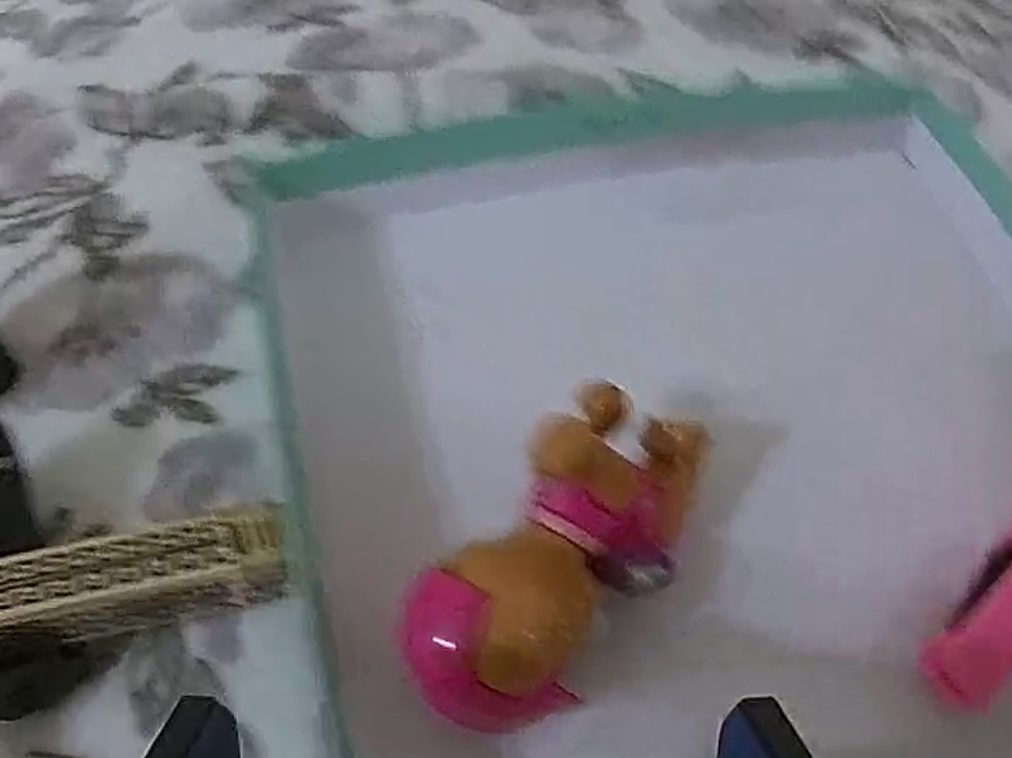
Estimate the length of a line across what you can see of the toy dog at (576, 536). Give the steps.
Physical size ≈ 7.7 cm
Edge pixels: (439, 714), (665, 421)
Apparent size = √((665 − 439)² + (714 − 421)²) = 370 px
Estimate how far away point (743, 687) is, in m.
0.187
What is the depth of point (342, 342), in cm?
23.6
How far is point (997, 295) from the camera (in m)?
0.243
